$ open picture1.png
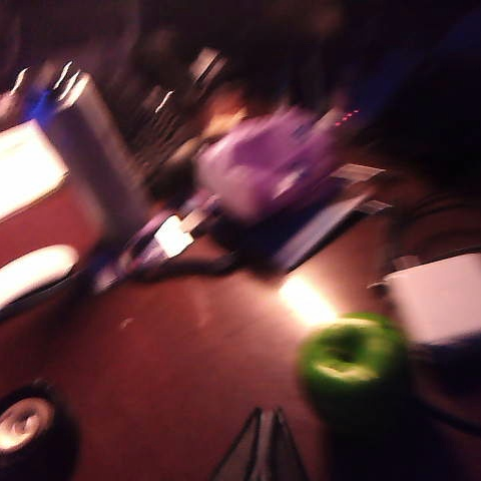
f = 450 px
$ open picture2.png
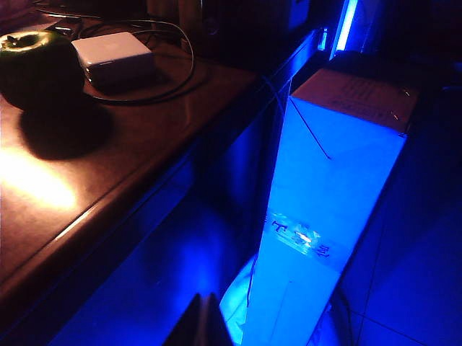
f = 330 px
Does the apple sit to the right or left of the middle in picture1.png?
Right
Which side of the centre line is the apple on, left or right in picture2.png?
Left
